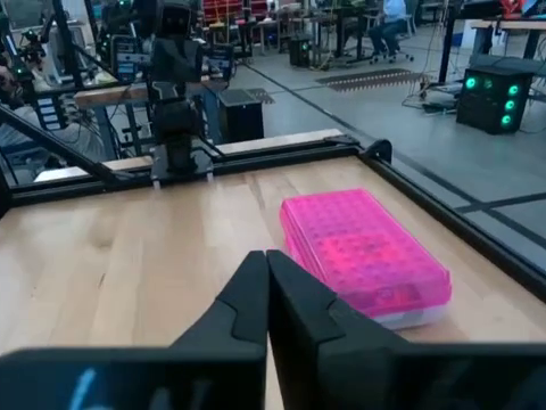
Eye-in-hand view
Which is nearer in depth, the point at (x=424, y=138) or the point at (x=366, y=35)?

The point at (x=424, y=138).

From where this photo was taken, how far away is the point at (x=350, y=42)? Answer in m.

Roughly 5.40m.

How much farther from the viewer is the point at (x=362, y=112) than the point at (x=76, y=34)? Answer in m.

Roughly 1.82m.

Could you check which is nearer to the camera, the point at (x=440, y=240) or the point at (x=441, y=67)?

The point at (x=440, y=240).

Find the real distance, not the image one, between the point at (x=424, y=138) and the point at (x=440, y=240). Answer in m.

Roughly 2.81m.

